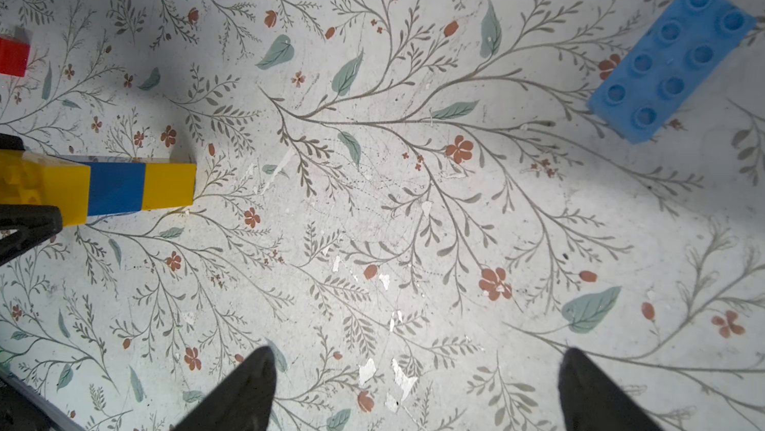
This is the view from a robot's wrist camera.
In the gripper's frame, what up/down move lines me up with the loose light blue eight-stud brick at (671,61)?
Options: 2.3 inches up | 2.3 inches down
2.3 inches up
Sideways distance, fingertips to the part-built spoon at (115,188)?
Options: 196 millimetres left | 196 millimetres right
196 millimetres left
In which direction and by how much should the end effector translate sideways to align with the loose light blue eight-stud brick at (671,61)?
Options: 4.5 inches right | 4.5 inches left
4.5 inches right
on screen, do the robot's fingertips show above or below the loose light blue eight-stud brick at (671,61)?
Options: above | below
below
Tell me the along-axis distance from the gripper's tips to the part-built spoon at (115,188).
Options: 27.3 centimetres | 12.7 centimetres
12.7 centimetres
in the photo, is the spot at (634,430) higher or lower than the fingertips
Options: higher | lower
lower
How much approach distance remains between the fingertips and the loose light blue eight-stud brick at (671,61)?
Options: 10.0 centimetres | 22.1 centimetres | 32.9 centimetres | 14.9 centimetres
10.0 centimetres
